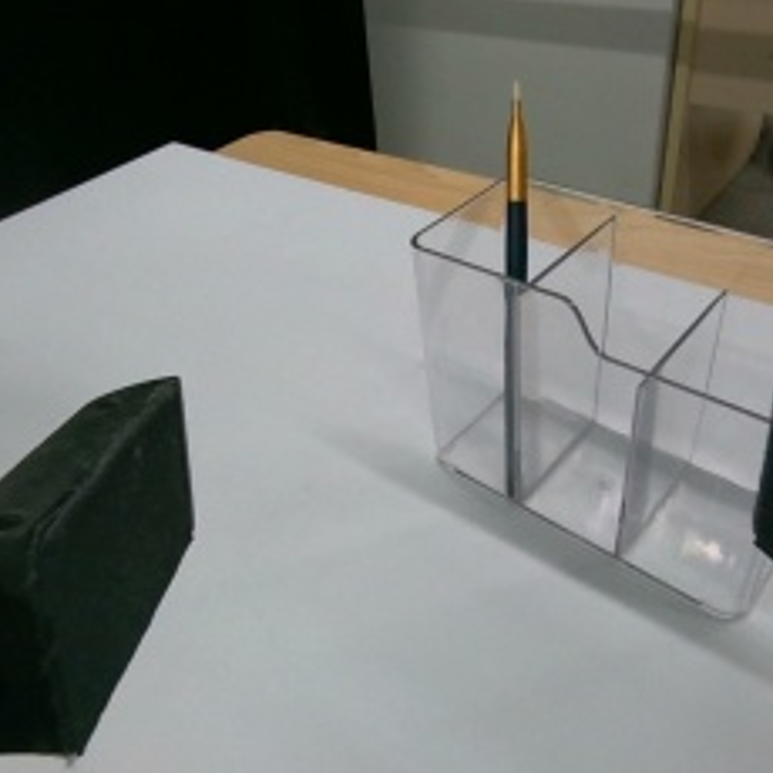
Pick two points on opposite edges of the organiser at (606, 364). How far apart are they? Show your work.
Physical span ≈ 11.1 cm
Opposite edges: (546, 517), (668, 218)
Apparent span = √((668 - 546)² + (517 - 218)²) = 323 px
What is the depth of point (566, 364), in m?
0.217
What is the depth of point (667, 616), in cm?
23.4
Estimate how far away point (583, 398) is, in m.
0.220
